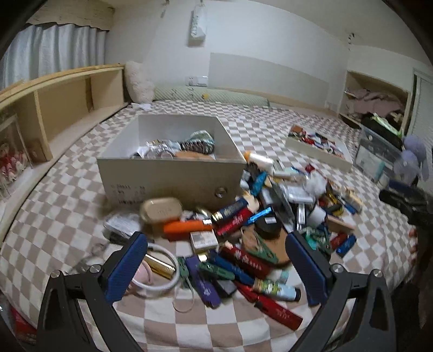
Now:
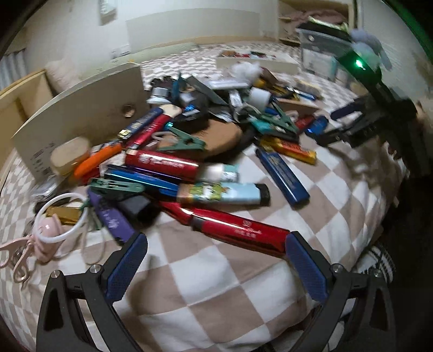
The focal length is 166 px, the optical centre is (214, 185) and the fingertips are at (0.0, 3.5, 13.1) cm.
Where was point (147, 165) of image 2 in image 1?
[238, 260]
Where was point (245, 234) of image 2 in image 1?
[281, 316]
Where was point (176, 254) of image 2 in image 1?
[242, 317]
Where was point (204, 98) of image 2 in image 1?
[279, 203]
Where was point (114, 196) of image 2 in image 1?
[212, 275]
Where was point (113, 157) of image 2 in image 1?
[204, 232]
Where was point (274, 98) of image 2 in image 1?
[326, 216]
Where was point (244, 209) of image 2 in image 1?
[284, 301]
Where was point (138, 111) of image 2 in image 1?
[228, 195]
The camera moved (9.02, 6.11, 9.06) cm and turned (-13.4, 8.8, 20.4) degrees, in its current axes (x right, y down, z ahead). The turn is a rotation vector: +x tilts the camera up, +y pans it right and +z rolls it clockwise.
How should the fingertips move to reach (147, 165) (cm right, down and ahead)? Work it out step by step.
In image 1: (238, 260)
Lens distortion: too large to triangulate
Depth ≈ 15.1 cm
Right of the camera ≈ -6.6 cm
Down from the camera ≈ -1.9 cm
From the fingertips = (right, down, depth) − fingertips = (-6.6, -1.9, 15.1) − (0.0, 3.5, 13.1) = (-6.6, -5.4, 2.0) cm
Between the fingers? no
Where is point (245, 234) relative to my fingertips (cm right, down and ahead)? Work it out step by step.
In image 1: (281, 316)
Lens distortion: too large to triangulate
Depth ≈ 12.0 cm
Right of the camera ≈ 2.3 cm
Down from the camera ≈ 3.7 cm
From the fingertips = (right, down, depth) − fingertips = (2.3, 3.7, 12.0) − (0.0, 3.5, 13.1) = (2.3, 0.2, -1.1) cm
Between the fingers? maybe
